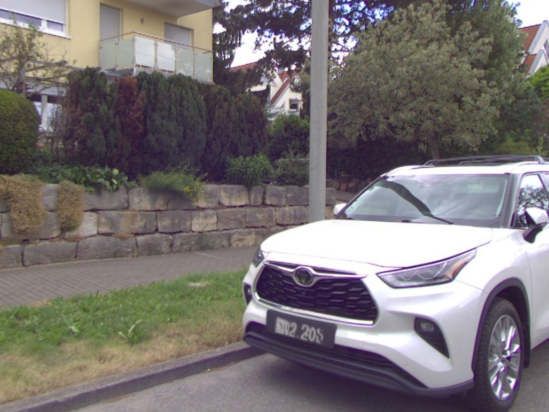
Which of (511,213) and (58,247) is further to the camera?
(58,247)

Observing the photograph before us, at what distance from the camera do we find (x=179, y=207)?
991 cm

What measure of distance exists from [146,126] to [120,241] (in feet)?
7.07

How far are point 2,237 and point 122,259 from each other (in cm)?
191

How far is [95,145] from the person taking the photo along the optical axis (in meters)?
8.70

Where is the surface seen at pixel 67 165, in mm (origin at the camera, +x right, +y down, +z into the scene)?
(-3554, -660, 8724)

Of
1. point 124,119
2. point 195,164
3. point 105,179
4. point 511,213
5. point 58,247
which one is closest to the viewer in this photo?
point 511,213

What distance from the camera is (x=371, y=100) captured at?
11.3 meters

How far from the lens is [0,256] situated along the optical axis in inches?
291

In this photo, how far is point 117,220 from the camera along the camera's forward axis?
8.90 meters

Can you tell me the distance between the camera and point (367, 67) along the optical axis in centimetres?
1167

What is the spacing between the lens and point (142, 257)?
353 inches

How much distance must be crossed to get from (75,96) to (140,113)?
1207 millimetres

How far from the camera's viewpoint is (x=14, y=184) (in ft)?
25.0

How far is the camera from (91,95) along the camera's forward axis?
347 inches

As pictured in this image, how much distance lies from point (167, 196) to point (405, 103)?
19.8 ft

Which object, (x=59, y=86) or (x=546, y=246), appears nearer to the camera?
(x=546, y=246)

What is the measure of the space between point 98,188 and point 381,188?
5.14m

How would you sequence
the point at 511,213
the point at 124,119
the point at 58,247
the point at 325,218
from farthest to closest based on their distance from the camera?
the point at 124,119
the point at 58,247
the point at 325,218
the point at 511,213

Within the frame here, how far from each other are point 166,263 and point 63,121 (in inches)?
118

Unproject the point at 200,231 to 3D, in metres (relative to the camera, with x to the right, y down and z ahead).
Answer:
(-1.46, 0.47, 10.16)

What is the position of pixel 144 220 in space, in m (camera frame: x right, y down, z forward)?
(-2.34, 0.26, 9.32)

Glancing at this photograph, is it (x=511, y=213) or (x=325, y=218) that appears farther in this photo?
(x=325, y=218)
